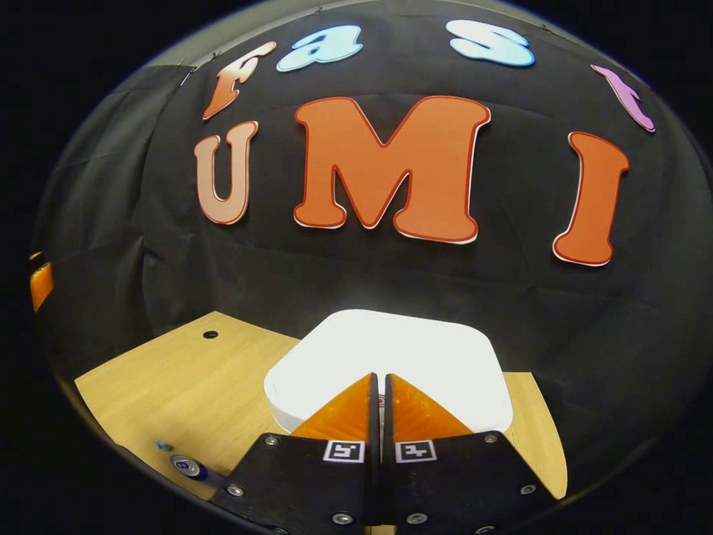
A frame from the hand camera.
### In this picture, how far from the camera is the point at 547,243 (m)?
Depth: 0.292 metres.

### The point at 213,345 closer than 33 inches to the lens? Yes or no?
yes

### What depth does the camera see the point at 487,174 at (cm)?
29.3 centimetres from the camera.

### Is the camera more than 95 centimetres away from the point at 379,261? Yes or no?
no

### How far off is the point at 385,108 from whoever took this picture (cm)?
Close to 30.6 centimetres.

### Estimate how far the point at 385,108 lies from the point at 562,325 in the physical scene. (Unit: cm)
Just about 56.7 centimetres.

